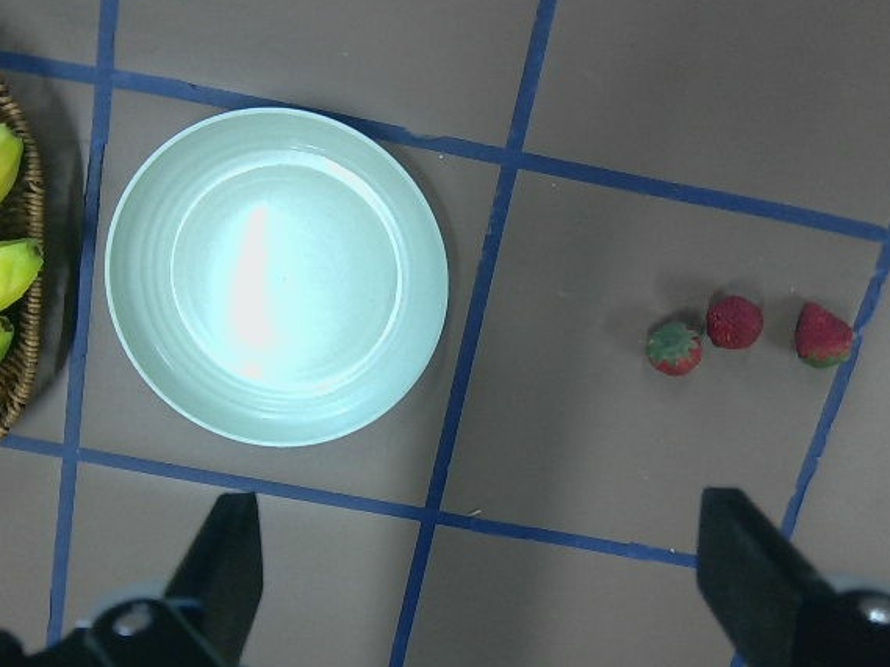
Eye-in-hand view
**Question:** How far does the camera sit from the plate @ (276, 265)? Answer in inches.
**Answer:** 17.2

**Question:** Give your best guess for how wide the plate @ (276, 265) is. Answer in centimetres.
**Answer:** 19.5

